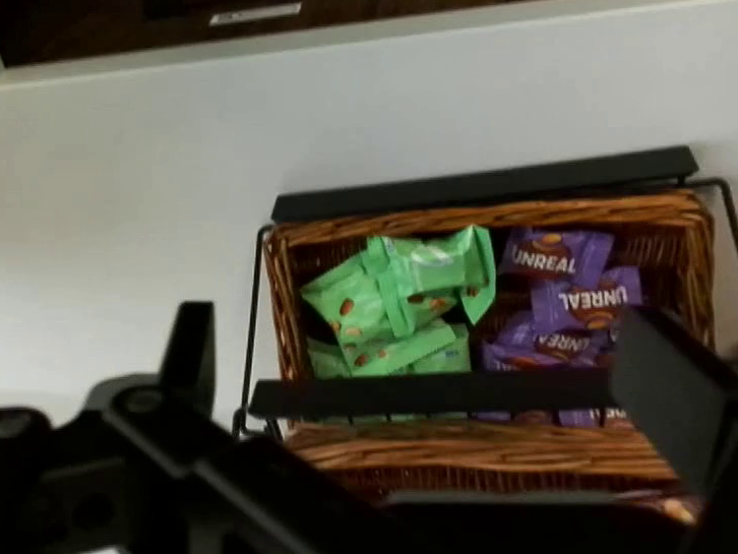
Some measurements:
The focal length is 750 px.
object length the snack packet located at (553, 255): 6.9 cm
